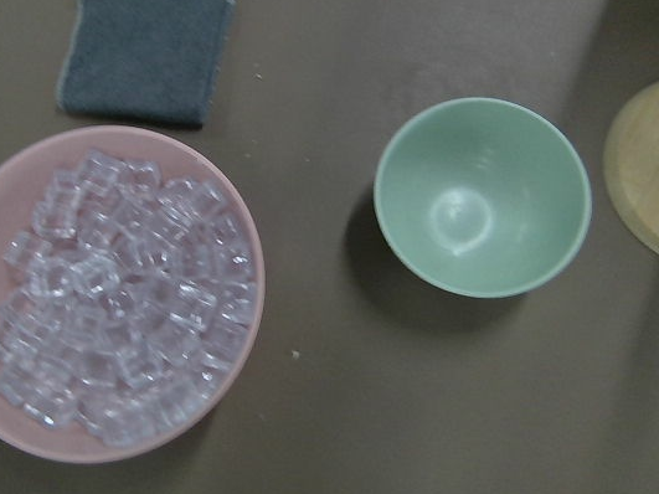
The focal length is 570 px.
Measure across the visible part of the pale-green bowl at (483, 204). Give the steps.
Physical span ≈ 13.5 cm
Opposite edges: (374, 197), (590, 197)
Apparent span = 590 − 374 = 216 px
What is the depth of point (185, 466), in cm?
40.0
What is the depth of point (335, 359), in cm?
40.8
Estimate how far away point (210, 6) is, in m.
0.47
